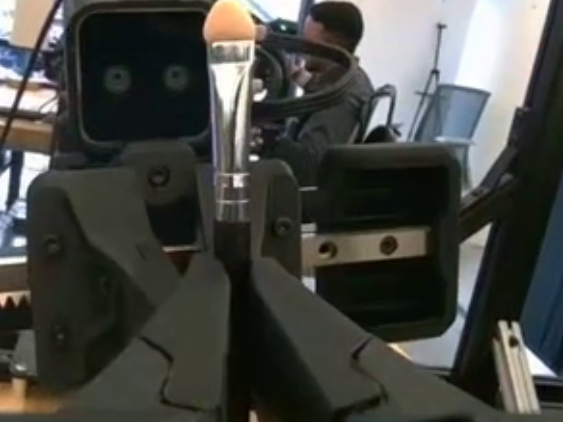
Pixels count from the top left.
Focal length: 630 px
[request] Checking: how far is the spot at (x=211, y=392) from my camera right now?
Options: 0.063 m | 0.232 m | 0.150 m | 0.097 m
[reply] 0.063 m
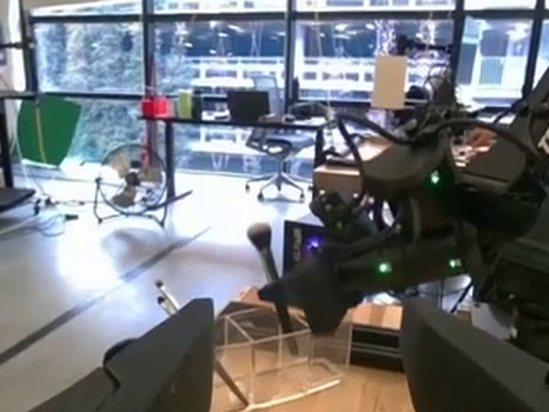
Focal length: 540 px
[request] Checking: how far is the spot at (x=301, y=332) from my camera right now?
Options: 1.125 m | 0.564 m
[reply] 0.564 m
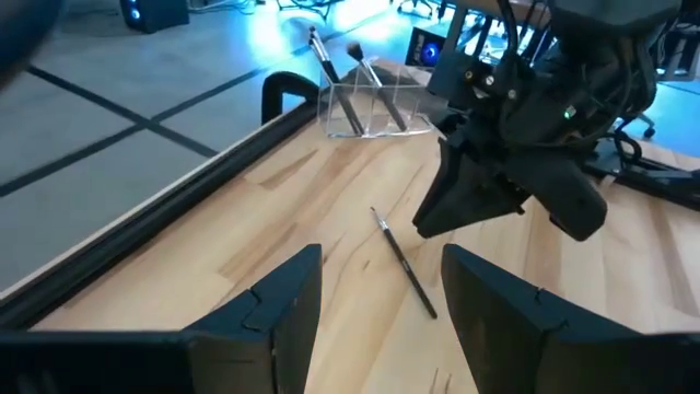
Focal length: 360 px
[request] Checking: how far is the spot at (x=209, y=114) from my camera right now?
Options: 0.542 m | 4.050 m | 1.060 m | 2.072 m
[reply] 2.072 m
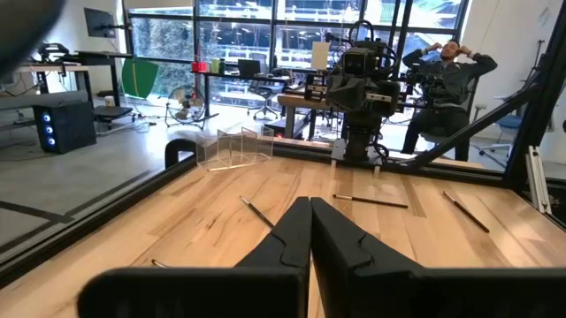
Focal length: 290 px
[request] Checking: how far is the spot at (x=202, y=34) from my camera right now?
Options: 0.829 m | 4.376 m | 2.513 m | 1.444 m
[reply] 4.376 m
